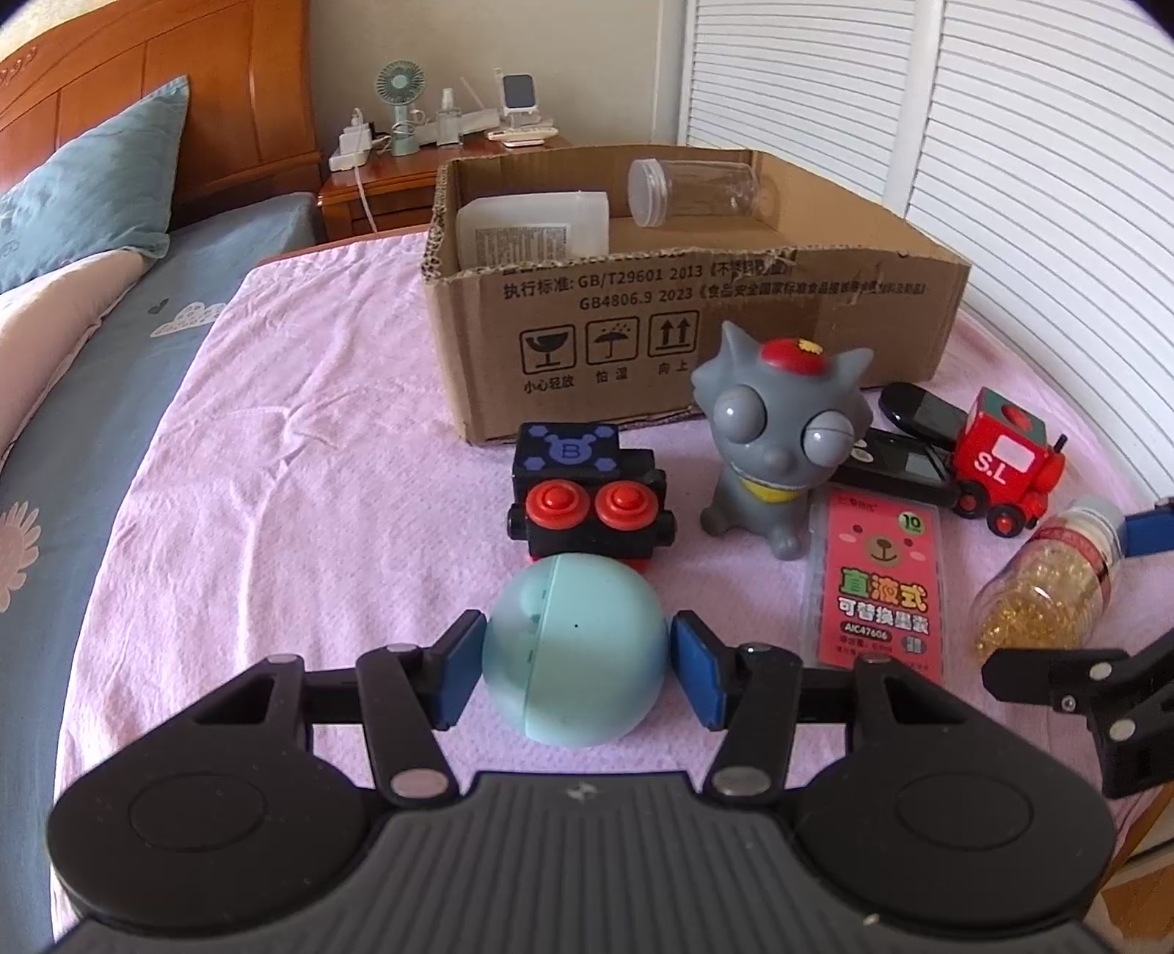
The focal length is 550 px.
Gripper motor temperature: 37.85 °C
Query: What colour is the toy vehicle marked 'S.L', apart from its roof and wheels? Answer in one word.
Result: Red
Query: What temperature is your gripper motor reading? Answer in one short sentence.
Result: My gripper motor is reading 37.85 °C.
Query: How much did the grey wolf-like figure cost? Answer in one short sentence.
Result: I can't tell its price from the photo.
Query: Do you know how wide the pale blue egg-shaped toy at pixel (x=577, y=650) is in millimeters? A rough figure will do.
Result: 46
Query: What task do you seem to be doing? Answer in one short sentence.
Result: I seem to be picking up a round object, perhaps to put it in the cardboard box.
